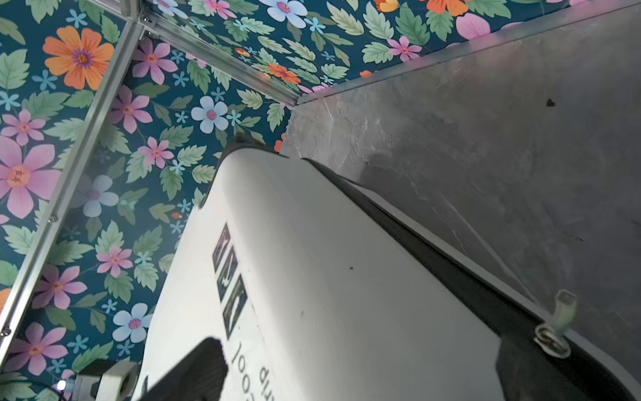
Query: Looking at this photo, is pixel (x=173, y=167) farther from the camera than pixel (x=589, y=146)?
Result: Yes.
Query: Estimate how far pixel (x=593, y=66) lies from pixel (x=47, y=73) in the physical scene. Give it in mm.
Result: 940
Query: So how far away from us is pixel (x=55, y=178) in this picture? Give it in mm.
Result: 730
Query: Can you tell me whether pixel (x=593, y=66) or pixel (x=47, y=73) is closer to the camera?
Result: pixel (x=593, y=66)
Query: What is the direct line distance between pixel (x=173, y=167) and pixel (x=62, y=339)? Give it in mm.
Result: 420
